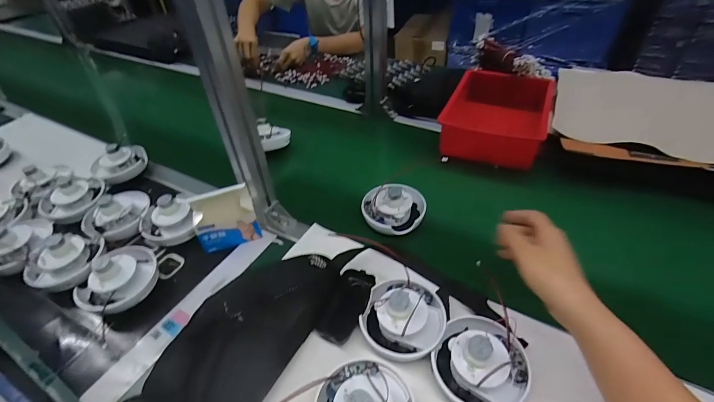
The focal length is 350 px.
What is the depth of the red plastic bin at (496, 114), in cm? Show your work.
Edge pixels: (437, 117), (548, 132)
Real size ~ 25.7 cm
Size in pixels = sqrt((548 - 437)**2 + (132 - 117)**2) = 112 px
Depth = focal length * real size / size in pixels = 350 * 25.7 / 112 = 80.3 cm
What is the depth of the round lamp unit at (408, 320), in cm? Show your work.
Edge pixels: (359, 319), (447, 319)
Real size ~ 11.4 cm
Size in pixels = 447 - 359 = 88 px
Depth = focal length * real size / size in pixels = 350 * 11.4 / 88 = 45.3 cm
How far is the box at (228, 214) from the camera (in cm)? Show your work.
Edge pixels: (195, 232), (255, 214)
Real size ~ 10.5 cm
Size in pixels = sqrt((255 - 195)**2 + (232 - 214)**2) = 63 px
Depth = focal length * real size / size in pixels = 350 * 10.5 / 63 = 58.3 cm
